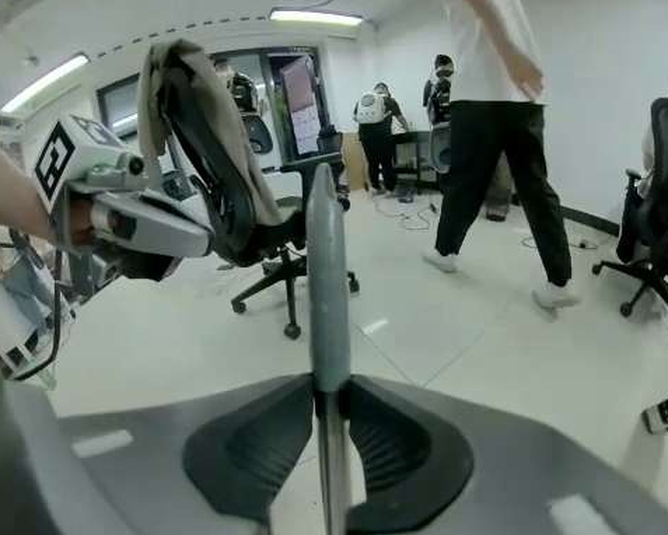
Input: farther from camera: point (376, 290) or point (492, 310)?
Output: point (376, 290)
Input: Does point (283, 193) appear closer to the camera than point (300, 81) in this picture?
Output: yes
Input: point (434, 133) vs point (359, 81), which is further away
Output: point (359, 81)
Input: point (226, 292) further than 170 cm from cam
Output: no
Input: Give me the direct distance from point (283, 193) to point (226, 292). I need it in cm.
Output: 165
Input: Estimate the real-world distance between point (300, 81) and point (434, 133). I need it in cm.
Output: 280
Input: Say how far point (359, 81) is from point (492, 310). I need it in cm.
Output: 381
